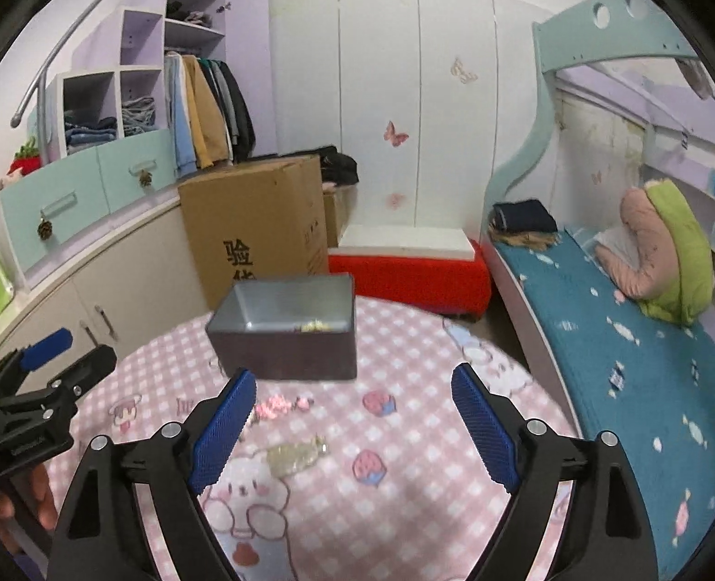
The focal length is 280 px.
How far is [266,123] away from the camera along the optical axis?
1251 millimetres

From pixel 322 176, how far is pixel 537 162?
114.2cm

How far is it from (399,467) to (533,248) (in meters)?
1.320

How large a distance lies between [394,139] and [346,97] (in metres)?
0.335

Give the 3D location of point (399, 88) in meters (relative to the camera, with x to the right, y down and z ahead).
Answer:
(0.214, -1.007, 1.143)

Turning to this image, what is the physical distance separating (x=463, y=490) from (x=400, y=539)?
2.49 inches

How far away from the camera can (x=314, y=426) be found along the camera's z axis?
231 mm

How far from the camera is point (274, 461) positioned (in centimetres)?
19.9

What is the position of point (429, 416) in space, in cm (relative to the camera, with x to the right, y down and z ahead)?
(6.6, 11.3, 23.4)

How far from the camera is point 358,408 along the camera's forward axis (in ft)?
0.809

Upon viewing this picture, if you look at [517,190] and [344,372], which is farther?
[517,190]

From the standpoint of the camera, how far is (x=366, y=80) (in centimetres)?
114.0

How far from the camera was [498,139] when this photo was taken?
1.196 meters

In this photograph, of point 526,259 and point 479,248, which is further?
point 479,248

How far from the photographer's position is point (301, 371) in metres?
0.265

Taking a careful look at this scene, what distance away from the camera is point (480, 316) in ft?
4.593
